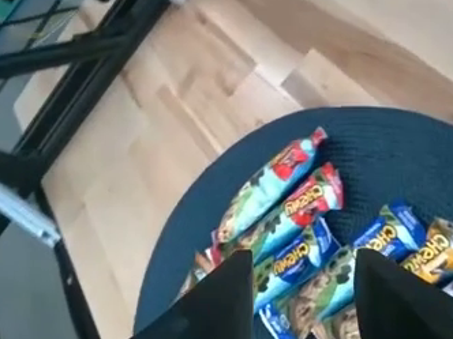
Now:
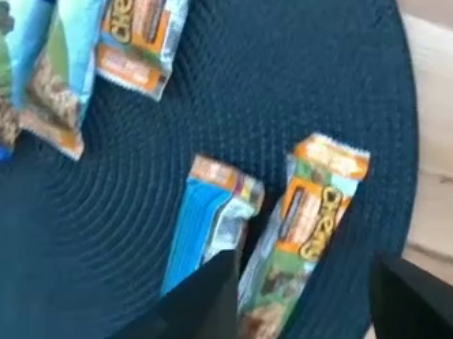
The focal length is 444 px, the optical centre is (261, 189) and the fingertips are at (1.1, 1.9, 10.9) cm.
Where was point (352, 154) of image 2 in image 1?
out of view
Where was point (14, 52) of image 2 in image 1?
[337, 293]
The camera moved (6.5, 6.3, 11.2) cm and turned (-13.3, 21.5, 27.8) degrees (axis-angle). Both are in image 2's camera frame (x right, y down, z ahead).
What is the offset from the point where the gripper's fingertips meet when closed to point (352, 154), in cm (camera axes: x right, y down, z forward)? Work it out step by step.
In image 1: out of view, so can't triangulate
Estimated depth ≈ 18.5 cm
Right of the camera = (x - centre x) * depth / focal length = (352 - 261) * 18.5 / 444 = 3.8 cm
Down from the camera = (y - centre y) * depth / focal length = (154 - 189) * 18.5 / 444 = -1.5 cm
From the fingertips = (right, down, depth) - fingertips = (3.8, -1.5, 18.5) - (1.1, 1.9, 10.9) = (2.7, -3.4, 7.6) cm
Between the fingers? no
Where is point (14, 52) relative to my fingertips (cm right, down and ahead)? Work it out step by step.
In image 1: (337, 293)
Lens distortion: small
With the camera's turn undone = (337, 293) rotated by (13.3, -21.5, -27.8) degrees = (189, 184)
Parallax in x = 189 - 14 = 175 px
Pixels from centre = 189 - 261 = -72 px
Depth = (focal length * move right - pixels from centre * move ahead) / parallax = (444 * 6.5 - (-72) * 11.2) / 175 = (2886 - (-806.4)) / 175 = 3692.4 / 175 = 21.1 cm
Right of the camera ≈ -11.9 cm
Down from the camera ≈ -6.6 cm
From the fingertips = (right, down, depth) - fingertips = (-11.9, -6.6, 21.1) - (1.1, 1.9, 10.9) = (-13.0, -8.5, 10.2) cm
Between the fingers? no
